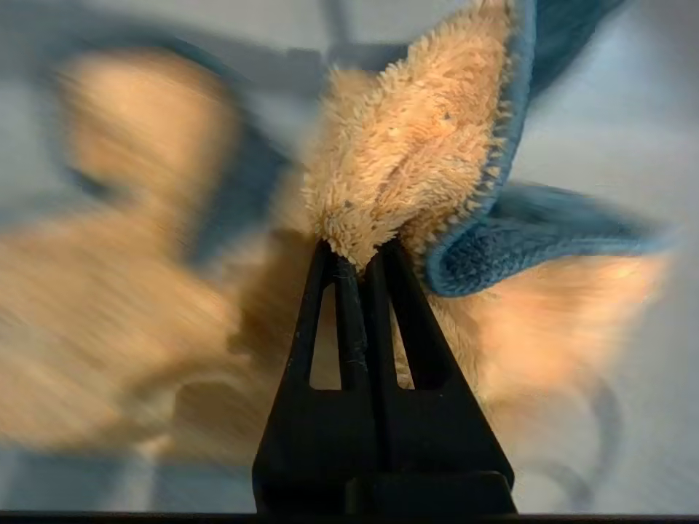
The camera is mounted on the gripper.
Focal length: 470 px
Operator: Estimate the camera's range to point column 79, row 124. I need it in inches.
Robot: I'd say 5.2 inches.
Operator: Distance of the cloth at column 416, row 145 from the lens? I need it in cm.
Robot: Maybe 11.8 centimeters.
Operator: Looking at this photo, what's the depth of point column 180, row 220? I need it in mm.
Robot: The camera is 142 millimeters from point column 180, row 220.
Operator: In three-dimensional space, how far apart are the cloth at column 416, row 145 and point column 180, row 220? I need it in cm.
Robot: It's about 7.4 centimeters.
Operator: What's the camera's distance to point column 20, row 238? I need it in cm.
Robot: Somewhere near 13.9 centimeters.
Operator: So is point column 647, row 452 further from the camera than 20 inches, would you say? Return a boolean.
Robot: False
